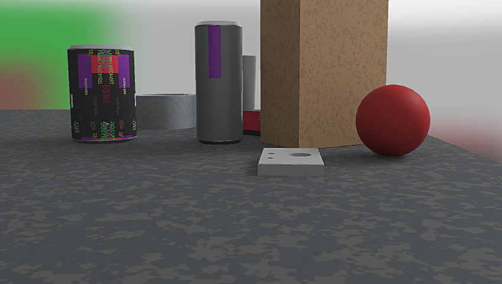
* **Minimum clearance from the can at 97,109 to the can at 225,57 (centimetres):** 7.5
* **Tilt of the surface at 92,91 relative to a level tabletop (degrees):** 90
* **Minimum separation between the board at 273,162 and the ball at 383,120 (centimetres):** 4.1
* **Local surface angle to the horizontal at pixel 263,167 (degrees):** 88
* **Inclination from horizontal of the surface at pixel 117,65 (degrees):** 90
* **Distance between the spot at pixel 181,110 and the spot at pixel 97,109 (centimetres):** 17.7
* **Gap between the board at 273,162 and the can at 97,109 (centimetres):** 18.8
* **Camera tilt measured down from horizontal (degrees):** 8
